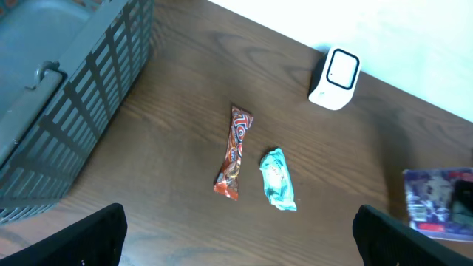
Question for the scene: gripper goes 30 in ahead in its facing direction — is the orange printed packet located at column 225, row 187 still beyond it? Reply YES or NO.
NO
Should you shift left or right to be lined up with the orange printed packet located at column 225, row 187?
left
